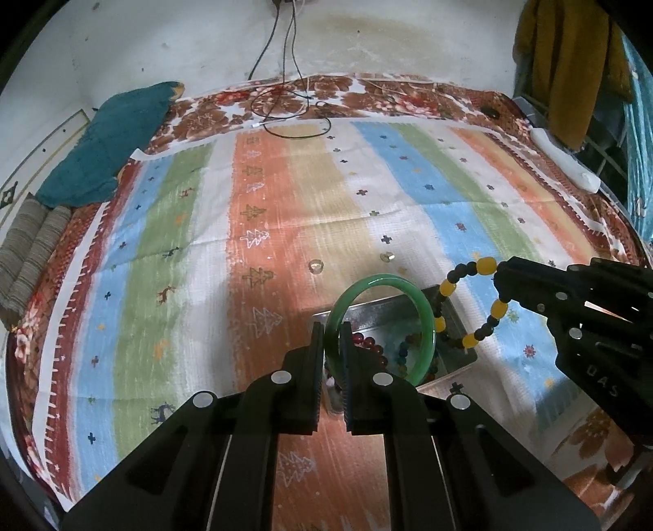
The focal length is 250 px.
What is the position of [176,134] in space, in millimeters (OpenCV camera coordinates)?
(-487, -422, 595)

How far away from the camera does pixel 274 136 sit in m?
0.55

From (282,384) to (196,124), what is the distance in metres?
0.85

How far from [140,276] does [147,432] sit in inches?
9.15

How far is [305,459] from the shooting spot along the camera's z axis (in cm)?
18.6

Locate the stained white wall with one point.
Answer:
(367,36)

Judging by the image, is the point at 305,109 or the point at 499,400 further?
the point at 305,109

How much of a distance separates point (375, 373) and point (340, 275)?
0.24 m

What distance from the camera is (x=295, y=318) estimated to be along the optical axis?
0.28m

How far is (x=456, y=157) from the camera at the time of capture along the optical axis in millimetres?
545

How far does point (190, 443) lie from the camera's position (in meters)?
0.04

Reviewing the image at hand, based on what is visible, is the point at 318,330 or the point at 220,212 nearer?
the point at 318,330

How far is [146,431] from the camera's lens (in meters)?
0.18

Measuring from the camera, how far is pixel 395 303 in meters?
0.24

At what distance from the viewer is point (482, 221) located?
39.8 centimetres

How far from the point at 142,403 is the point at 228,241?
0.841 feet

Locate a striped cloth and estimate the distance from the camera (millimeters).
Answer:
[285,196], 415 millimeters

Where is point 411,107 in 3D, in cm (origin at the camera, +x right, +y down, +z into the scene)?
(28.8, -58.2, 73.2)

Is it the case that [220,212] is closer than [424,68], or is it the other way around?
[220,212]
